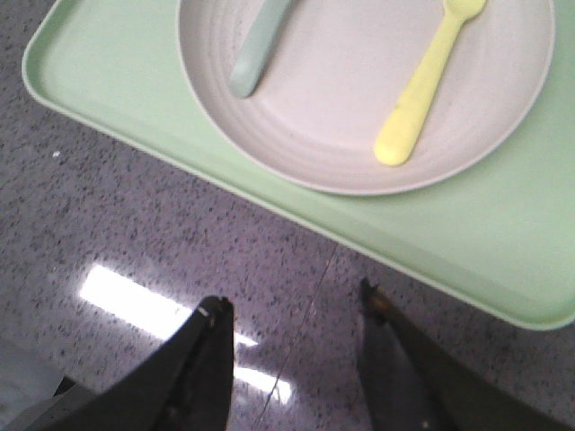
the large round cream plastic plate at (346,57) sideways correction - 4 centimetres to the right
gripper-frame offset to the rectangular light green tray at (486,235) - 11 centimetres to the right, 4 centimetres down, 14 centimetres forward
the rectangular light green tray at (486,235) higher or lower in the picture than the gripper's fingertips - higher
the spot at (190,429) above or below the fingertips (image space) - below
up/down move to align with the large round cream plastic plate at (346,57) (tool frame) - 6 centimetres up
